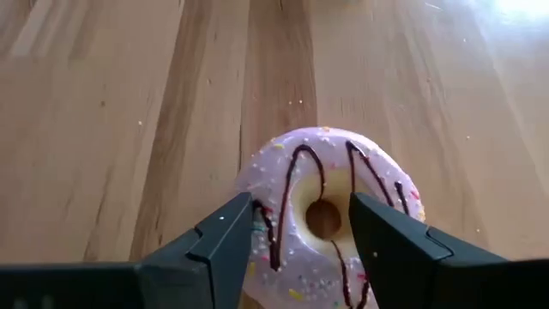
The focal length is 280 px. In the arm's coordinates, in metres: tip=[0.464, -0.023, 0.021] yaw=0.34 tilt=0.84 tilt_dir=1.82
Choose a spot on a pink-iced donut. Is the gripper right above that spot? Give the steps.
Pink-iced donut: at (326, 215)
Spot straight below the gripper: (307, 202)
Gap right in the picture ~ 0.008 m
Gap up in the picture ~ -0.003 m
Picture right, in the arm's axes = (cos(yaw), sin(yaw)) = (cos(0.34), sin(0.34)) = (0.943, 0.333)
Picture up, in the arm's axes = (-sin(yaw), cos(yaw)) = (-0.333, 0.943)
Move = gap right * picture right + gap up * picture up = 0.008 * (0.943, 0.333) + (-0.003) * (-0.333, 0.943) = (0.009, 0.000) m
Target = tip + move = (0.464, -0.023) + (0.009, 0.000) = (0.473, -0.023) m
Length of the move = sqrt(0.009**2 + 0.000**2) = 0.009 m
Lined up (within 0.02 m)? 0.009 < 0.02, so yes
